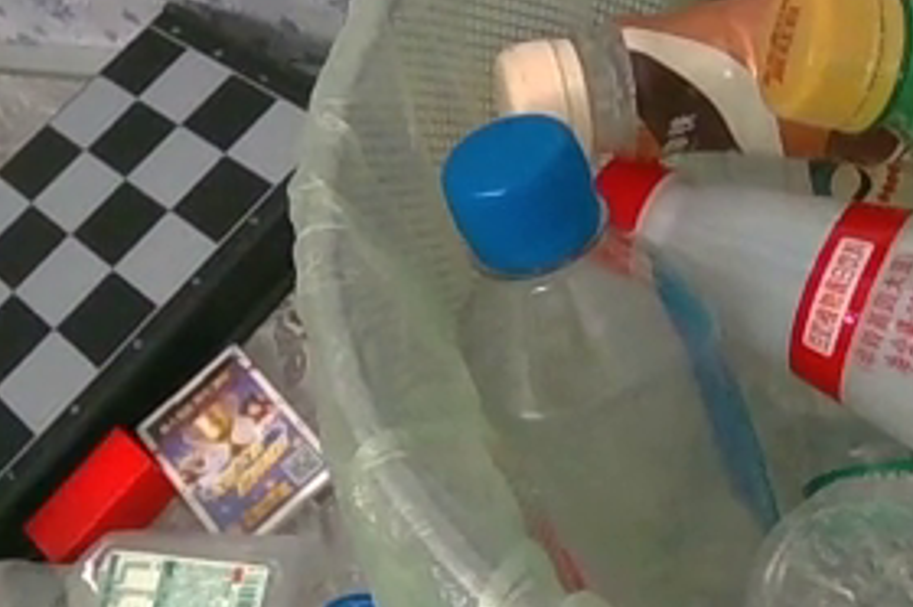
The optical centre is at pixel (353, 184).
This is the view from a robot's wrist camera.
Q1. Tell me the x, y and z of the blue-capped bottle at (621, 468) as seen from the camera, in metres, with x forward, y left, z up.
A1. (0.274, -0.058, -0.061)

